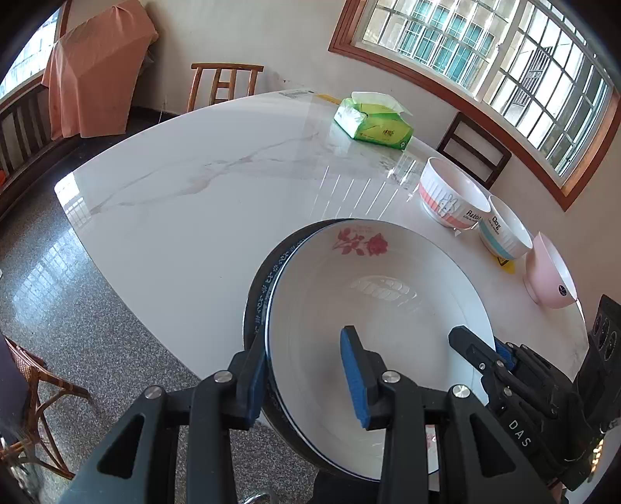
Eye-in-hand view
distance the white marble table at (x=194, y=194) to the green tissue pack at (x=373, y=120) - 0.331 meters
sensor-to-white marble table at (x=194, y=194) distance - 0.210 meters
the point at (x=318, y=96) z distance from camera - 0.528 meters
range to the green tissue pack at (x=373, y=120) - 0.353 meters
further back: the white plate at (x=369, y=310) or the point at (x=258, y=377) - the white plate at (x=369, y=310)
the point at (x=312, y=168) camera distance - 0.281 meters
